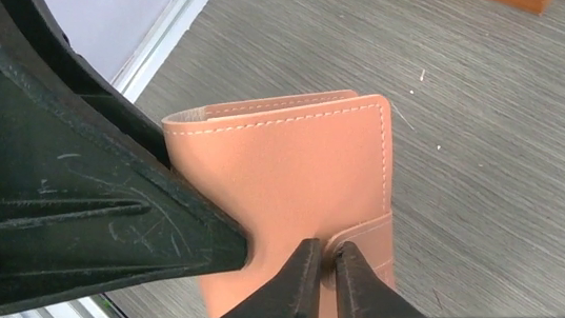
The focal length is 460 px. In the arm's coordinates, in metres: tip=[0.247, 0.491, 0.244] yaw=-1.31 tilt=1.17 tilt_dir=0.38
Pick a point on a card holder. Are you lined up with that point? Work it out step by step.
Card holder: at (286, 158)
Spot straight below the gripper: (410, 294)
Gap right in the image ≈ -0.007 m
Gap up in the image ≈ 0.026 m
Image right, in the arm's axes = (cos(yaw), sin(yaw)) = (cos(-1.31), sin(-1.31)) = (0.258, -0.966)
Image up, in the arm's axes = (-sin(yaw), cos(yaw)) = (0.966, 0.258)
Move = gap right × image right + gap up × image up = -0.007 × (0.258, -0.966) + 0.026 × (0.966, 0.258) = (0.023, 0.013) m
New position = tip + move = (0.247, 0.491) + (0.023, 0.013) = (0.270, 0.504) m
Distance to move = √(0.023² + 0.013²) = 0.026 m
Lined up (within 0.02 m)? 0.026 ≥ 0.02, so no
